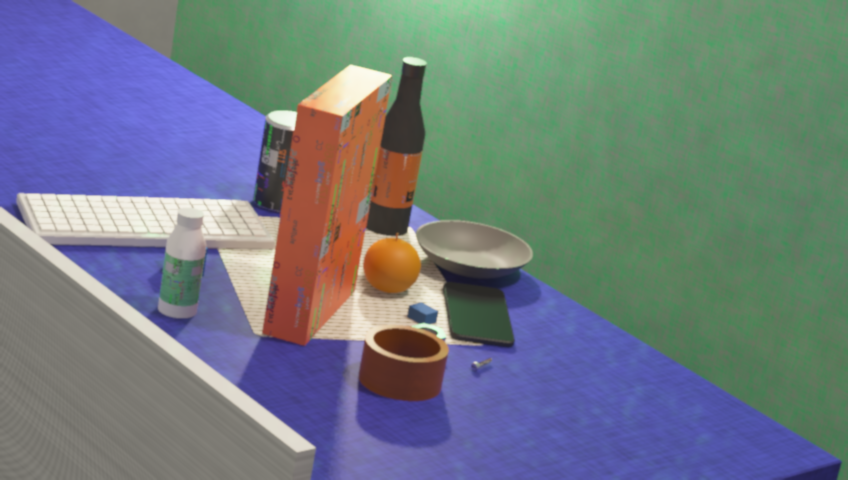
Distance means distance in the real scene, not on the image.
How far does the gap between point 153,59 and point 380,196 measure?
692mm

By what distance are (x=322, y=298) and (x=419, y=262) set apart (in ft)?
0.624

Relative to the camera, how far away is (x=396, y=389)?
7.424 feet

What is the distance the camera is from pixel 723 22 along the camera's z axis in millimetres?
2693

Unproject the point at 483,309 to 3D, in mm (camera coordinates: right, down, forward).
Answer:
(72, 84, 2518)

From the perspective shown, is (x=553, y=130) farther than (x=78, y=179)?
Yes

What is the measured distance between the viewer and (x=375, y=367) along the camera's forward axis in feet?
7.434

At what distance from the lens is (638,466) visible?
2.218 meters

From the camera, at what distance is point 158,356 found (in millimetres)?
1883

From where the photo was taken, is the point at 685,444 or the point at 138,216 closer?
the point at 685,444

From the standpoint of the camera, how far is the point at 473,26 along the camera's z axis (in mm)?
3062

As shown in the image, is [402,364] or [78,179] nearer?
[402,364]

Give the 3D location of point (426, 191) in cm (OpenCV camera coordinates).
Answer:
(0.4, -7.4, 318.7)

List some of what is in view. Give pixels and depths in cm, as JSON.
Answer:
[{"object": "bottle", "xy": [399, 155], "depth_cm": 267.0}]

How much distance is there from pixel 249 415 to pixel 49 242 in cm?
78.4

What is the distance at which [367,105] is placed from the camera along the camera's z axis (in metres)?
2.344

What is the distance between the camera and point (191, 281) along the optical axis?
235.4cm

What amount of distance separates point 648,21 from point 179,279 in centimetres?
80.5
